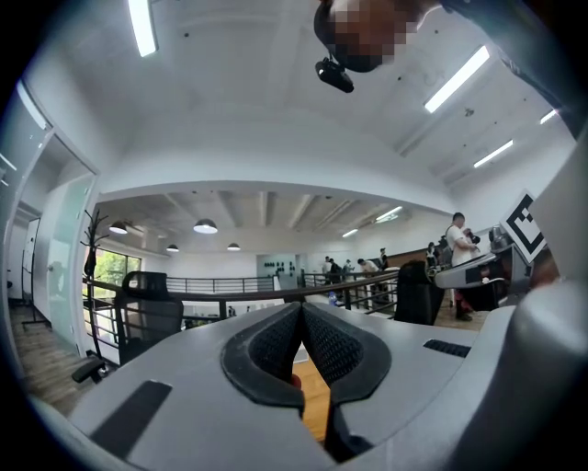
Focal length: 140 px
Prompt: Ranking the spot at <247, 129> and the spot at <220, 229> by distance from the camera, which comes out farther? Return JSON.
Response: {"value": "spot at <220, 229>"}

Prompt: The spot at <421, 178> is how far from the camera? (in feet) Return JSON.
Response: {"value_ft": 8.3}

Prompt: Tell me the distance from the viewpoint to the spot at <375, 201>. (in feet) Return JSON.
Response: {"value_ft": 6.8}

Prompt: Give me the depth of the spot at <302, 120>. (in feet) Return JSON.
Response: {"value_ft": 6.3}

Prompt: At what distance from the camera does the spot at <354, 131> appear? (in feet) Return JSON.
Response: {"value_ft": 7.2}

Prompt: What's the distance from my viewpoint to the spot at <194, 188>? (in feet) Return JSON.
Response: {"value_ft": 4.5}

